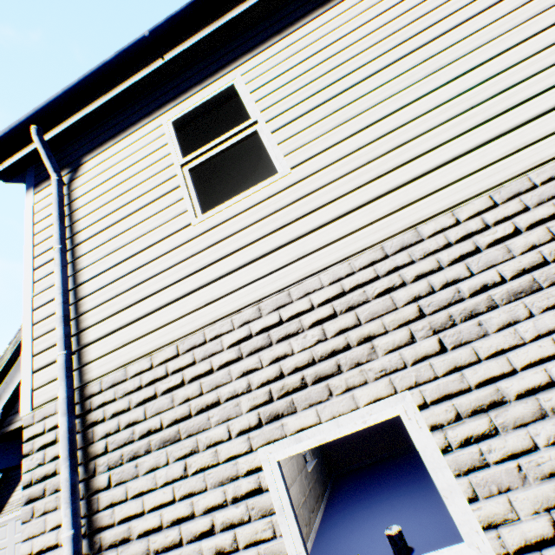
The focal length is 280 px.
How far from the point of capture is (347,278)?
2.02m

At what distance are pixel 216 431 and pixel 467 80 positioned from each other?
3.32 meters

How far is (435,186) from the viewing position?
2033 millimetres

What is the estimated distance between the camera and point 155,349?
91.4 inches

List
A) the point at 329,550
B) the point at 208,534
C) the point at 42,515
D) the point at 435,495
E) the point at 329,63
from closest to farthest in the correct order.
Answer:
the point at 208,534
the point at 42,515
the point at 329,63
the point at 329,550
the point at 435,495

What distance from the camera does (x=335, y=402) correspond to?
70.5 inches

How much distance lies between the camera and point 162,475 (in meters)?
1.98

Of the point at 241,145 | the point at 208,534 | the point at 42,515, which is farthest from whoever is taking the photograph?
the point at 241,145

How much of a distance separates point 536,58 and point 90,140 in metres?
4.63

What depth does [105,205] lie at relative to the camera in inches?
122

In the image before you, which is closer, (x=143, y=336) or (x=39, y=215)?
(x=143, y=336)

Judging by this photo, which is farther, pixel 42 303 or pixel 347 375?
pixel 42 303

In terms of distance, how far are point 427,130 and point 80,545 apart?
396 centimetres

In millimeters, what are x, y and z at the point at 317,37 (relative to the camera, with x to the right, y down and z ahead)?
(422, -2511, 2906)

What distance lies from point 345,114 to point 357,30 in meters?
1.05

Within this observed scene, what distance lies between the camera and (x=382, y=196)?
7.00ft

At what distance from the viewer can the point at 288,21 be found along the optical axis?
3137 millimetres

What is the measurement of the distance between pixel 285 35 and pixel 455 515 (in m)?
4.32

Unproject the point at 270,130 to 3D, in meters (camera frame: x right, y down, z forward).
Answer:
(-0.07, -1.43, 2.70)

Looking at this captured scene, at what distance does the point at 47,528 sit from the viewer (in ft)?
6.94

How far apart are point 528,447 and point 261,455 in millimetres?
1487

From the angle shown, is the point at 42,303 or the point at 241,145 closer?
the point at 42,303

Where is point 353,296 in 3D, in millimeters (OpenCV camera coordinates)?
(538, 132, 1966)
